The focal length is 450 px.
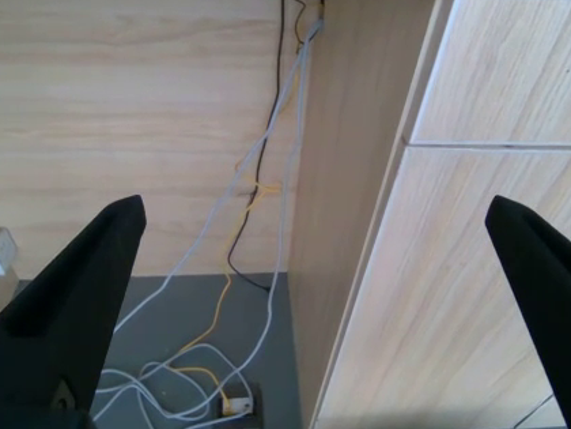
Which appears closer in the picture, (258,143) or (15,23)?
(15,23)

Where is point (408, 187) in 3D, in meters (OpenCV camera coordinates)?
(0.116, -0.024, 0.431)

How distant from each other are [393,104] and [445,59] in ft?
0.22

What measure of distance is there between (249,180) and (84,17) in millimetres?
464

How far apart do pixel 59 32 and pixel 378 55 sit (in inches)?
25.48

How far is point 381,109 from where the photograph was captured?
0.44 meters

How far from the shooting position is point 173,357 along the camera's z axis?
3.741 ft

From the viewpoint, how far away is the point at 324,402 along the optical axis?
2.578 feet

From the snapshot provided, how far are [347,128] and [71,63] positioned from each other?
0.59 meters

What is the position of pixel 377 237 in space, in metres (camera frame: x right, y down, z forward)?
(0.097, 0.026, 0.478)

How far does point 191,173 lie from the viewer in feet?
3.48

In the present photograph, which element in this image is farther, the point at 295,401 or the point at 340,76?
the point at 295,401

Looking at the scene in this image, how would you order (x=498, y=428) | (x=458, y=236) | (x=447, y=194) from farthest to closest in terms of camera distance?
(x=498, y=428)
(x=458, y=236)
(x=447, y=194)

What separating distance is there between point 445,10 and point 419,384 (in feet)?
2.01

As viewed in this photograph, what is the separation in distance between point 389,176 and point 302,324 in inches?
25.84

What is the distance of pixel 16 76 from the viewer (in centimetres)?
87.8

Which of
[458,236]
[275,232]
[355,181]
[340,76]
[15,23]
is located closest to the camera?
[458,236]

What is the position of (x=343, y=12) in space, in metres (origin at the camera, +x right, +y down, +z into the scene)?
(0.078, -0.266, 0.617)

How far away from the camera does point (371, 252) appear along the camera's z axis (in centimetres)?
49.7

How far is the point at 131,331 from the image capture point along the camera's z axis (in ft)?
3.88

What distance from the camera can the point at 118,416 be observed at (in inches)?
41.56

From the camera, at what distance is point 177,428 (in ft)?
3.42

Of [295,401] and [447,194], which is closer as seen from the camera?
[447,194]
